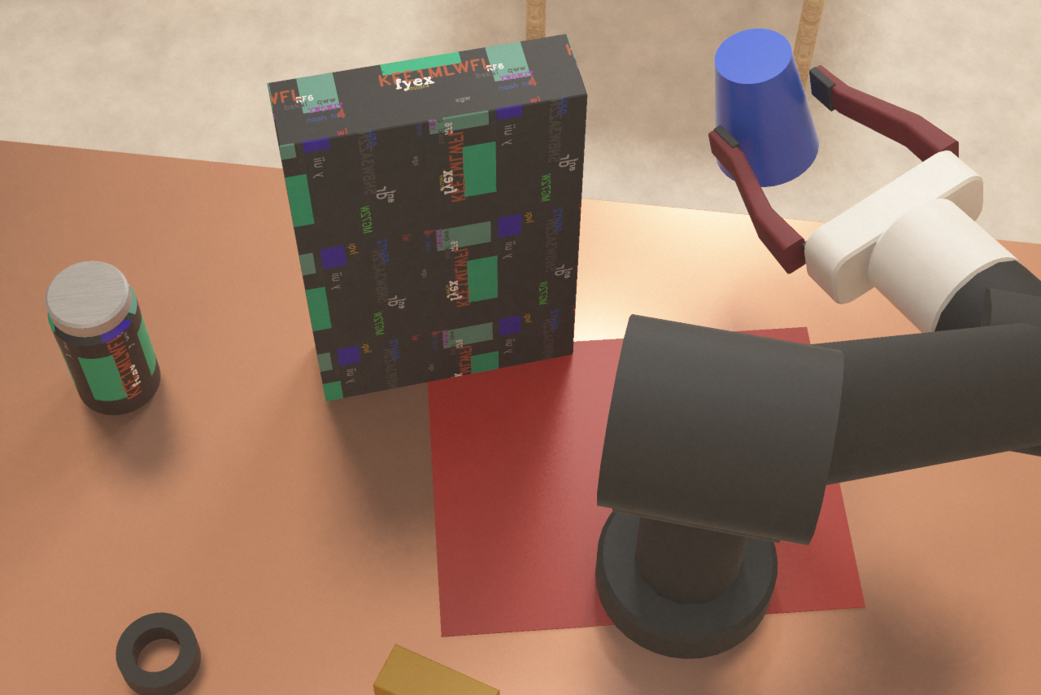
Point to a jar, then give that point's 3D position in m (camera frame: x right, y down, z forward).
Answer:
(102, 338), at (-0.291, -0.007, 1.140)

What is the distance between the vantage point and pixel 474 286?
1.15 m

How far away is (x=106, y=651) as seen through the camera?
3.678ft

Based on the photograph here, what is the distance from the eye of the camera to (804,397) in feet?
2.45

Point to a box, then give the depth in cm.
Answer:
(437,211), 107.1 cm

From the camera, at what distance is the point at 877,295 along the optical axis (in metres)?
1.29

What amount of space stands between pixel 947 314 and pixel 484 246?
0.31m

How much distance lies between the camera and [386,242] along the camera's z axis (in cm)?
108.6

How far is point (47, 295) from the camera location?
1138 millimetres

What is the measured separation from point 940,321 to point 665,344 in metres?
0.30

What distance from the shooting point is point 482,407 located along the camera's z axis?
1.23 m

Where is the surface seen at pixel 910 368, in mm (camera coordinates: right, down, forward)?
(200, 11, 839)

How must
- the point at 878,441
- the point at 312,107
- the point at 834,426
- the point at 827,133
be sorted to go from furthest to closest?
the point at 827,133 → the point at 312,107 → the point at 878,441 → the point at 834,426

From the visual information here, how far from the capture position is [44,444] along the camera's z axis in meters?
1.21

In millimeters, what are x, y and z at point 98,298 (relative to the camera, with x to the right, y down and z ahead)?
(-293, -34, 1137)

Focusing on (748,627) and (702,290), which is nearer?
(748,627)

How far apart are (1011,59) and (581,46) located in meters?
0.65

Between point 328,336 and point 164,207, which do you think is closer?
point 328,336

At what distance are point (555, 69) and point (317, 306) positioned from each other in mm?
242
